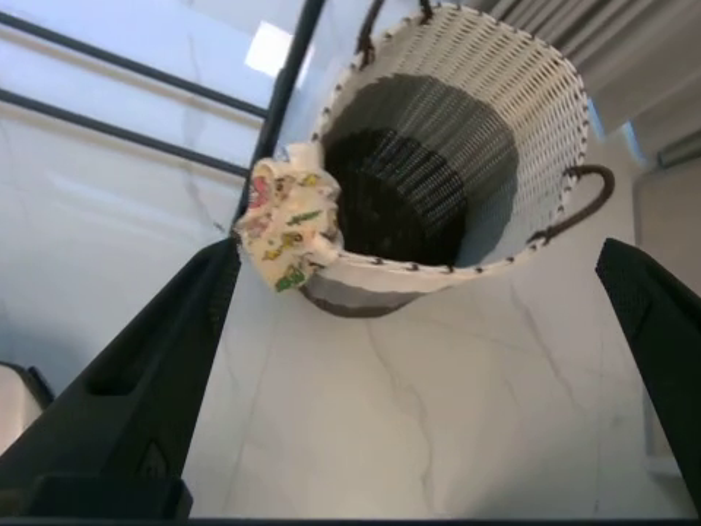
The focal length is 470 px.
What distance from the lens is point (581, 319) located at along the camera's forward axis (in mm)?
1180

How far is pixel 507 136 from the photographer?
0.847 m

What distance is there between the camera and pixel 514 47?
72.4 centimetres

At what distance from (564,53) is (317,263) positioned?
958mm

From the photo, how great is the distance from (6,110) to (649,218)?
154.3cm

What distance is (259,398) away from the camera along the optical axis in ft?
2.821

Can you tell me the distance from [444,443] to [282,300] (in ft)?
1.460

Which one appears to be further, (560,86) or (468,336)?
(468,336)

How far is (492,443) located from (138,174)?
89.5cm

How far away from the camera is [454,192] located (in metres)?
0.964

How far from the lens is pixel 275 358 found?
0.888 m

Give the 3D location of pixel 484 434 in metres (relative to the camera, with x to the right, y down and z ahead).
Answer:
(0.290, 0.370, 0.998)

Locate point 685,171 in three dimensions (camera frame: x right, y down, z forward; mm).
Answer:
(956, -261, 1273)

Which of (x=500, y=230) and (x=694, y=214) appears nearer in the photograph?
(x=500, y=230)

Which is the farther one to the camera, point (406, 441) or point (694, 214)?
point (694, 214)

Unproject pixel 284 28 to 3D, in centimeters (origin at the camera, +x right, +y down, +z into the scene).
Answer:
(-14.9, -53.2, 107.7)

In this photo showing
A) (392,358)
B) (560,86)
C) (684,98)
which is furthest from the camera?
(684,98)

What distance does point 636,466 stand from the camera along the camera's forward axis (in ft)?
3.688

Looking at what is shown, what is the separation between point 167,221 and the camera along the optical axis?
0.882 metres

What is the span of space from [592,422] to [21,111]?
1355mm

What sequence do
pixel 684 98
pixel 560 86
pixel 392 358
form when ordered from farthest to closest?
pixel 684 98 → pixel 392 358 → pixel 560 86

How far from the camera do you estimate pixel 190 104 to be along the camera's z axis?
3.128 feet

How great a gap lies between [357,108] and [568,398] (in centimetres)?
84.0
